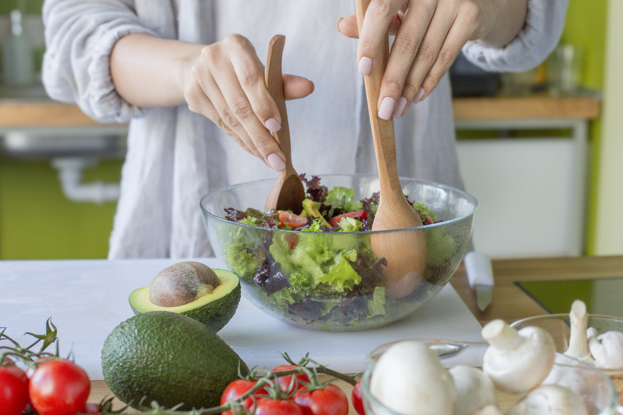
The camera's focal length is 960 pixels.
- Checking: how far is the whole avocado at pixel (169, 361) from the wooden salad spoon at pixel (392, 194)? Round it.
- I get 27cm.
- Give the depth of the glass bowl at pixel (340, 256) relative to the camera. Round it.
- The depth is 81cm.
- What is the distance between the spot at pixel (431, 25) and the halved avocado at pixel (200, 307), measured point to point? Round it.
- They're about 33cm apart.
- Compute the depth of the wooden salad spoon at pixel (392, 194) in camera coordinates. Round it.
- Depth: 87cm.
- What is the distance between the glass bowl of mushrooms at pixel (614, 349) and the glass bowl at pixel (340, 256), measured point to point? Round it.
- About 24cm, straight-line.
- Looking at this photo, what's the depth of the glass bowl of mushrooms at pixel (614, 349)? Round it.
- 69cm.
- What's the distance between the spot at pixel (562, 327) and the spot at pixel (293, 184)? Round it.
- roughly 36cm
